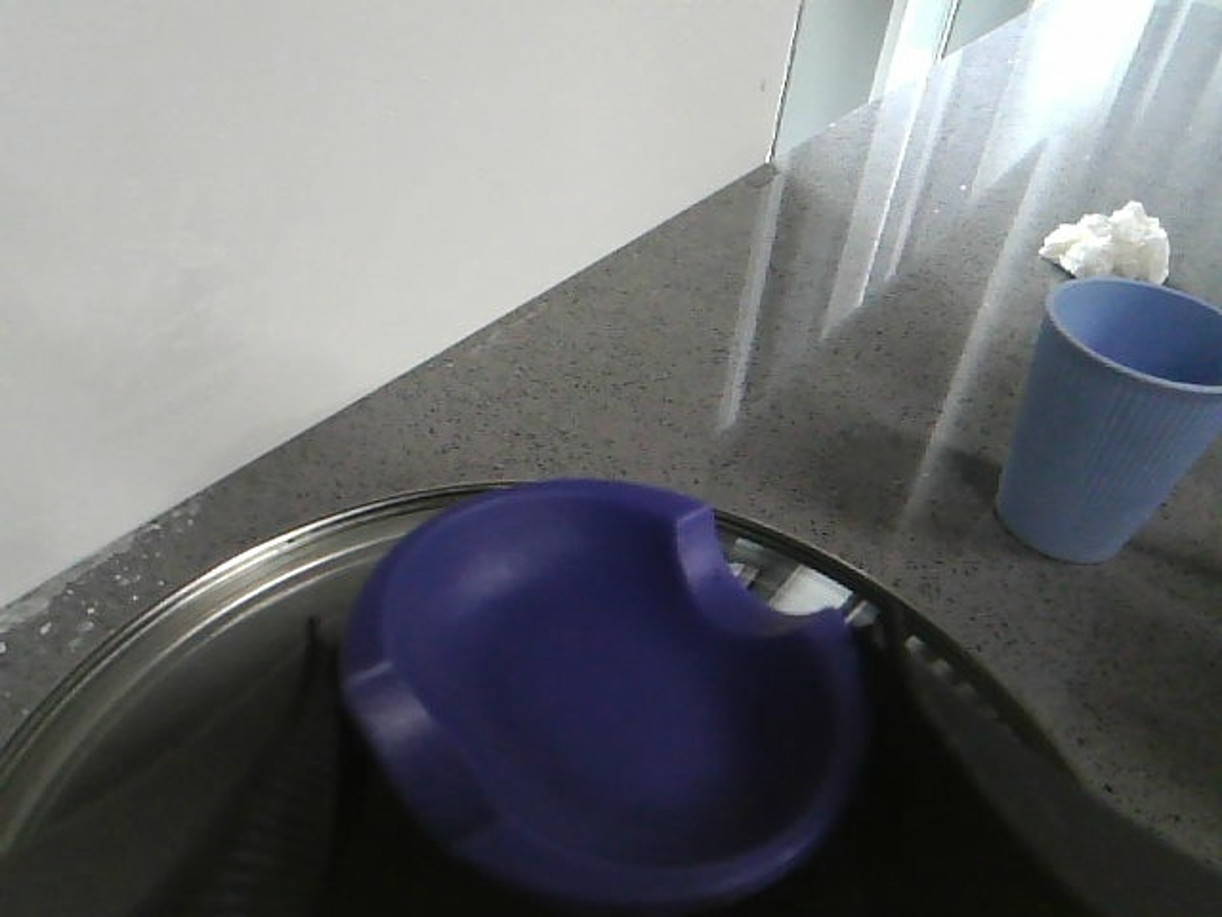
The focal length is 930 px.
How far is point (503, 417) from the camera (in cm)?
45.8
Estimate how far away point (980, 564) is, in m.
0.40
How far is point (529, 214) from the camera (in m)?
0.51
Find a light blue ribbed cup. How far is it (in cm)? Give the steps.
Position in the image: (1121, 400)
Opposite edges: (1083, 563), (1155, 285)
Span in the image = √((1155 - 1083)² + (563 - 285)²) = 287 px
True span ≈ 11.8 cm
Depth = focal length · true span / span in the image = 930 · 11.8 / 287 = 38.2 cm
